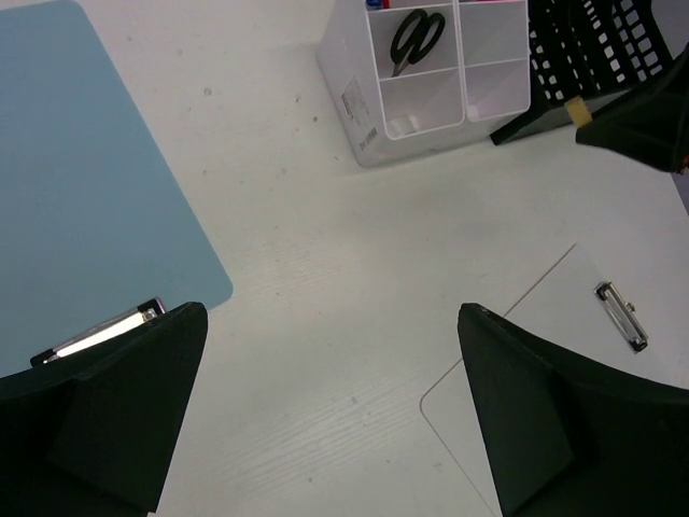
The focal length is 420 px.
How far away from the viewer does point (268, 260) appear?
0.394m

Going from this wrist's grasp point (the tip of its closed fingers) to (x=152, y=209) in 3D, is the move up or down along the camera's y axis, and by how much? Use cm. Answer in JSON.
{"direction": "up", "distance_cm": 6.4}

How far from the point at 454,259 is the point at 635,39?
41.9cm

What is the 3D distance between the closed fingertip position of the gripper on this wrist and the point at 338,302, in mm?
261

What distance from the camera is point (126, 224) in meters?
0.357

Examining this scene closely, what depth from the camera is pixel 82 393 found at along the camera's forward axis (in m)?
0.081

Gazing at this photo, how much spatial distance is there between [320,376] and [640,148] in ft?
1.062

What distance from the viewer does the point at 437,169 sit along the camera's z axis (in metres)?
0.482

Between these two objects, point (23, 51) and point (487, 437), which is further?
point (23, 51)

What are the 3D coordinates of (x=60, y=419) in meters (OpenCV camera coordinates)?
(-0.052, 0.028, 0.075)

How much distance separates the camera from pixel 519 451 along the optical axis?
0.098 meters

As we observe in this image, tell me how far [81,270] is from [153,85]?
0.596ft

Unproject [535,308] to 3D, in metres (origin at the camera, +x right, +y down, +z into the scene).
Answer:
(0.221, 0.053, 0.492)

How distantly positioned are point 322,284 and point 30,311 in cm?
23.8

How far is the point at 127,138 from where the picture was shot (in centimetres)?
37.1

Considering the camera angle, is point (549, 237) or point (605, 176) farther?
point (605, 176)

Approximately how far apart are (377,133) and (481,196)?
17.4cm

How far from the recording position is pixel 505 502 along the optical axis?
0.107 metres

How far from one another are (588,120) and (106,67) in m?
0.424

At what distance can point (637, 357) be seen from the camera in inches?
21.07

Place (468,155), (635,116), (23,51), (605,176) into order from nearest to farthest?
1. (635,116)
2. (23,51)
3. (468,155)
4. (605,176)

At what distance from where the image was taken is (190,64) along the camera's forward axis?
40.4cm

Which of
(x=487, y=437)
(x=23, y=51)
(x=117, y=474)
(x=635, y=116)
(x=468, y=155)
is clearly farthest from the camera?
(x=468, y=155)

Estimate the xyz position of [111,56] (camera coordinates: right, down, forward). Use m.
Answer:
(-0.215, -0.189, 0.379)

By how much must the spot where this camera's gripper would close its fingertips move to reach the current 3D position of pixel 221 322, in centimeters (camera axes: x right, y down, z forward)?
(-10.5, 3.5, 21.9)

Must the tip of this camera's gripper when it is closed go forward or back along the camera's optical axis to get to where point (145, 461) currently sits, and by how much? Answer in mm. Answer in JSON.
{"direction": "back", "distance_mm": 44}

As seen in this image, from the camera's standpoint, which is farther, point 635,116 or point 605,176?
point 605,176
